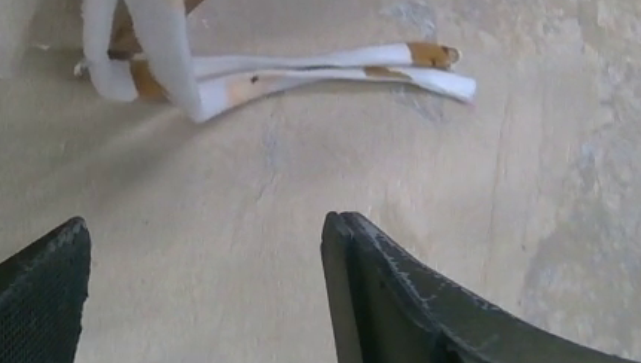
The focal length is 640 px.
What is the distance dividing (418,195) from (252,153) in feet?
0.267

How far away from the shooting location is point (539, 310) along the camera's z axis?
1.026 ft

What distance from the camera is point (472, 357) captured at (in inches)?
3.03

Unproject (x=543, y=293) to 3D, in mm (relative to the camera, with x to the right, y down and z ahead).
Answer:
(102, 51, 316)

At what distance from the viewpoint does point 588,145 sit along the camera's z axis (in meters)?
0.350

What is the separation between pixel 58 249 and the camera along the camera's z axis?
0.118m

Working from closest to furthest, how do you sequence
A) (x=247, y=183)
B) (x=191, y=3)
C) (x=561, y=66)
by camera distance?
(x=191, y=3), (x=247, y=183), (x=561, y=66)

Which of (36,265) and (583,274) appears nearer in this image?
(36,265)

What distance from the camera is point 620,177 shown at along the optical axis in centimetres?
36.2

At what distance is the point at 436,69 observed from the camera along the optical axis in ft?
0.960

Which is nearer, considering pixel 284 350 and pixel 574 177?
pixel 284 350

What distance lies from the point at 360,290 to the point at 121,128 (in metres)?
0.115

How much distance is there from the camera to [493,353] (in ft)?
0.261

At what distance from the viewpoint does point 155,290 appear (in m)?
0.211

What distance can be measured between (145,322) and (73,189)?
0.049 m

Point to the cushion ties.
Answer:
[369, 57]

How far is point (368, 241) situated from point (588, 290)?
241 mm

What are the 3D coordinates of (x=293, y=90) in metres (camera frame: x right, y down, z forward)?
(-0.011, -0.036, 0.250)
